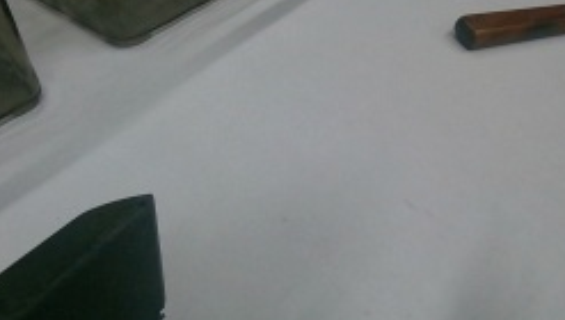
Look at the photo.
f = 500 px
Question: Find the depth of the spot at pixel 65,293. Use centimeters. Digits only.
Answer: 6.4

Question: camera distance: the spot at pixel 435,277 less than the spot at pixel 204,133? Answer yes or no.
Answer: yes

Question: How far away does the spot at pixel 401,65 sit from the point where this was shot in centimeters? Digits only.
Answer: 21.4

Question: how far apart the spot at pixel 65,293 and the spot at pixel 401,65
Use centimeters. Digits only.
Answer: 17.9

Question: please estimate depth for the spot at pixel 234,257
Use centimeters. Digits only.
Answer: 14.9

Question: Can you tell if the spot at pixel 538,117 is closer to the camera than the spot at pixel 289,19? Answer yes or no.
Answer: yes

